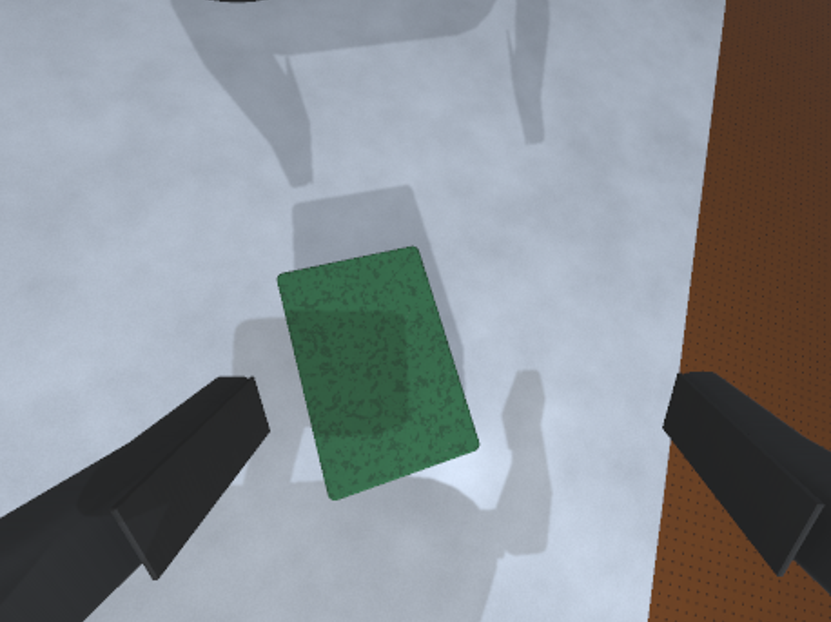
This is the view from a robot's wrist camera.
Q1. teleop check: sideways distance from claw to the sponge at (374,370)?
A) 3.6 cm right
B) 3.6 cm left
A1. B)

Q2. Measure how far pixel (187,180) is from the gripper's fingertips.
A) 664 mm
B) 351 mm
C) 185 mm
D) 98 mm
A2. C)

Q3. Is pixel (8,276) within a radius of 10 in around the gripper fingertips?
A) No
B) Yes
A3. B)

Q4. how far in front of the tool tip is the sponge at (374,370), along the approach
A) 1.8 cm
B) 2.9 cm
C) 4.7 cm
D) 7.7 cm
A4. C)

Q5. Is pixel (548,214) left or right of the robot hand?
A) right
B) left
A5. A)

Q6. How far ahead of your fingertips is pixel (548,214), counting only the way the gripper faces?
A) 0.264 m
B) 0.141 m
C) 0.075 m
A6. B)

